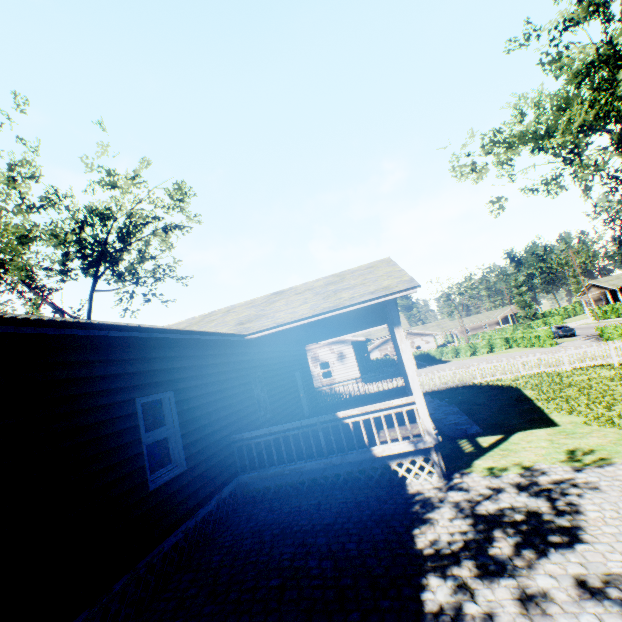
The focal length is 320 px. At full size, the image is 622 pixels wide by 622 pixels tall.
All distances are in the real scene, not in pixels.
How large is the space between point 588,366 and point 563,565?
20353mm

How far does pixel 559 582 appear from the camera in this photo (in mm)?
3907

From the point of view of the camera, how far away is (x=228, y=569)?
17.6ft

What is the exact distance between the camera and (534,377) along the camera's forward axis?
18342 mm

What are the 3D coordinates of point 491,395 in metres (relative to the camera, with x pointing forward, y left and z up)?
(15.18, -8.56, -4.02)

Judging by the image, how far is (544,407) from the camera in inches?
451

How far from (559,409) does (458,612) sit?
9.73 metres

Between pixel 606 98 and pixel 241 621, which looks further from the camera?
pixel 606 98

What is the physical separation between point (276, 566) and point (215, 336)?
13.5 feet

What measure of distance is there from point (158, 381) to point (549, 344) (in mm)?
41624

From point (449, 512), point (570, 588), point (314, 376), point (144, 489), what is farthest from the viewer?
point (314, 376)

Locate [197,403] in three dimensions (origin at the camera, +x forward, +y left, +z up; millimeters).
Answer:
(7496, 2653, -2168)

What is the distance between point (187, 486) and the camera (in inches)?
254

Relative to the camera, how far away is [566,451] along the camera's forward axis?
753 cm

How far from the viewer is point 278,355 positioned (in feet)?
45.4

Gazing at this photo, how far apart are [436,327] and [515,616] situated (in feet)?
200

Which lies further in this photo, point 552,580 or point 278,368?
point 278,368

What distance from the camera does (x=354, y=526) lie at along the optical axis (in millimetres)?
5902

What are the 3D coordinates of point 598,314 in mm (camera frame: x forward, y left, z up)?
(51770, -46628, -615)

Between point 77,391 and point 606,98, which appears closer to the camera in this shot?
point 77,391

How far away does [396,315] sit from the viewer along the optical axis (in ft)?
25.4

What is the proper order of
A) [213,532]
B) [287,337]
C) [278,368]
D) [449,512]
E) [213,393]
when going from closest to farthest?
[449,512]
[213,532]
[213,393]
[287,337]
[278,368]

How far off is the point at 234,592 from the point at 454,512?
3911mm
